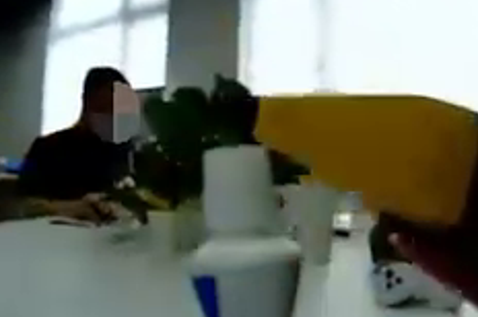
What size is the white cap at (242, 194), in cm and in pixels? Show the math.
Real size ≈ 1.8 cm
Endpoints: (242, 147), (242, 233)
Size in the image = 233 - 147 = 86 px
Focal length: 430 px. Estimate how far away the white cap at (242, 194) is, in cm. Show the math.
Distance = focal length * real size / size in the image = 430 * 1.8 / 86 = 9.0 cm
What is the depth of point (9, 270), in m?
0.64
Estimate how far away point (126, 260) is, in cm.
77.2
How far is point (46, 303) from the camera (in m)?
0.52
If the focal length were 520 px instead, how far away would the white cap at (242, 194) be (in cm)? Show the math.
Distance = focal length * real size / size in the image = 520 * 1.8 / 86 = 10.9 cm
